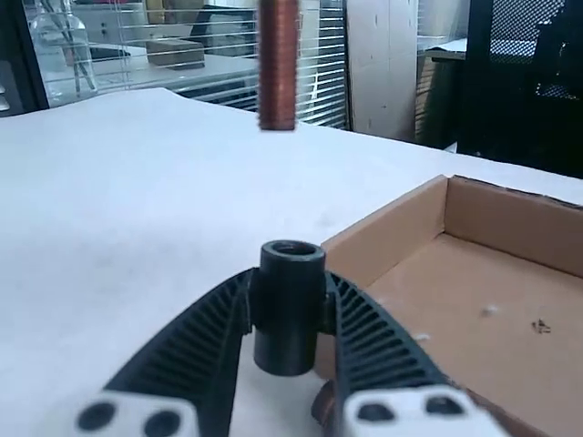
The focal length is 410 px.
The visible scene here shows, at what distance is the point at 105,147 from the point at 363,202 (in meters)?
0.271

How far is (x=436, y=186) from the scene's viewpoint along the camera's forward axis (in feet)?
0.830

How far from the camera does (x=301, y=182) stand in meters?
0.356

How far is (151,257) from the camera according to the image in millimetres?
252

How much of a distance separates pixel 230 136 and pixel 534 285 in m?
0.339

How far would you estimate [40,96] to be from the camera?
0.666 m

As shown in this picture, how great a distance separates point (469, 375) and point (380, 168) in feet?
0.780

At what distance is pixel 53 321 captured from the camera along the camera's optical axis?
7.95 inches

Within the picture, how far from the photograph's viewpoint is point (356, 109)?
108.8 cm

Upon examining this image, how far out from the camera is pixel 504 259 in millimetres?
250

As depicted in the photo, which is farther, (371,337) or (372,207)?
(372,207)

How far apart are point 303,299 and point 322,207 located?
0.204 m

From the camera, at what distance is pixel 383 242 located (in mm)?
225

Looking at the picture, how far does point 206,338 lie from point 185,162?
316mm

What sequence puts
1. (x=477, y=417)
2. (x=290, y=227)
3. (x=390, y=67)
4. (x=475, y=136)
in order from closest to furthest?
(x=477, y=417)
(x=290, y=227)
(x=475, y=136)
(x=390, y=67)

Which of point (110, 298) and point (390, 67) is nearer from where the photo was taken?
point (110, 298)

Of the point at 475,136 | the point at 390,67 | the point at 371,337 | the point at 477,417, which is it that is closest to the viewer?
the point at 477,417

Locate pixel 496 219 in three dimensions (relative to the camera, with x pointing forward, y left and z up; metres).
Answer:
(0.247, -0.118, -0.001)

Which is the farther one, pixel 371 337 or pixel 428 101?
pixel 428 101

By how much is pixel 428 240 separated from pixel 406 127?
1.167 meters

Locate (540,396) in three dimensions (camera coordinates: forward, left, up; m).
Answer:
(0.167, -0.098, -0.072)

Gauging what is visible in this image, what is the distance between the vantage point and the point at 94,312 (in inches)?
8.21

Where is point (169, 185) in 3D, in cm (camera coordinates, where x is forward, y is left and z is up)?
(34.4, 10.8, 2.8)
